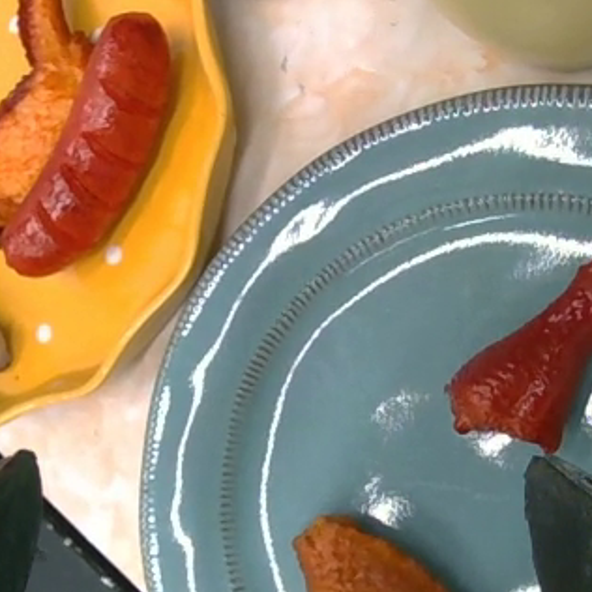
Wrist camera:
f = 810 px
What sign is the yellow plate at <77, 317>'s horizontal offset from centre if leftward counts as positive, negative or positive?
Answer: Positive.
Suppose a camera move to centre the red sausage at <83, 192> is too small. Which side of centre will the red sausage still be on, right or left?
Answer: Left.
